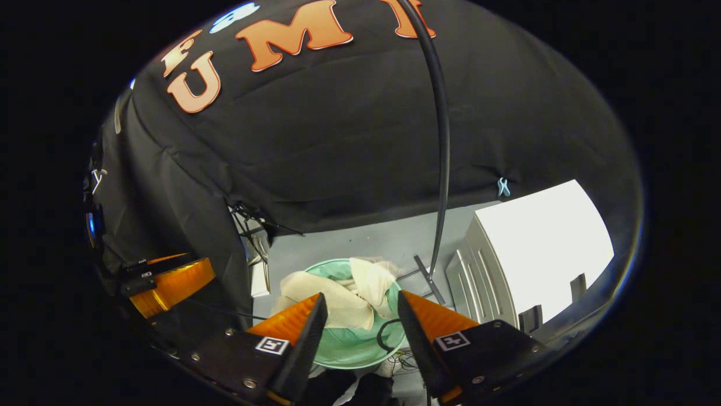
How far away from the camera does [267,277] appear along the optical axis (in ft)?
3.312

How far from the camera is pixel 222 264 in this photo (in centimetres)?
76.4

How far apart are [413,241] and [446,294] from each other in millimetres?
406

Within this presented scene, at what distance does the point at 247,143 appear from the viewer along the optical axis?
0.660 metres

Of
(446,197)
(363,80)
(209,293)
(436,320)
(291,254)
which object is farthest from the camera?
(291,254)

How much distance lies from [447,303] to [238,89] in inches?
55.26

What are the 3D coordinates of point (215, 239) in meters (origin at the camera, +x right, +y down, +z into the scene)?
(-0.782, 0.218, 0.769)

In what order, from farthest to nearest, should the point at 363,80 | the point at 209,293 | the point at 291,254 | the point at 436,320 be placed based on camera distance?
the point at 291,254 > the point at 209,293 > the point at 363,80 > the point at 436,320

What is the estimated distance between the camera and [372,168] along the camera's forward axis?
83.7cm

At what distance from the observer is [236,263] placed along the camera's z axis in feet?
2.815

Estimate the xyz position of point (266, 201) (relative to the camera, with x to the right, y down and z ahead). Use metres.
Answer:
(-0.511, -0.010, 0.935)

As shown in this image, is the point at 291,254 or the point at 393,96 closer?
the point at 393,96

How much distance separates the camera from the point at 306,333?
0.078 m

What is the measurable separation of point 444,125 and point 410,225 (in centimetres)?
92.8

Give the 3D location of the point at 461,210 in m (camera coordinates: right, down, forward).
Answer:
(0.664, 0.048, 1.110)

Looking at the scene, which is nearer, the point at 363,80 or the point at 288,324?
the point at 288,324

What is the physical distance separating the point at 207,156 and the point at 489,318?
4.337ft

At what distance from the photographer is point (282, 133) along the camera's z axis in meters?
0.655

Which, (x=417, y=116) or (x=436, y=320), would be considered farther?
(x=417, y=116)

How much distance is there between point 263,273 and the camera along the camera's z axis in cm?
100.4

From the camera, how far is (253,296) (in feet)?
3.030

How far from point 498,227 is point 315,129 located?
0.722 meters

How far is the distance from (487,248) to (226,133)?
1.039m
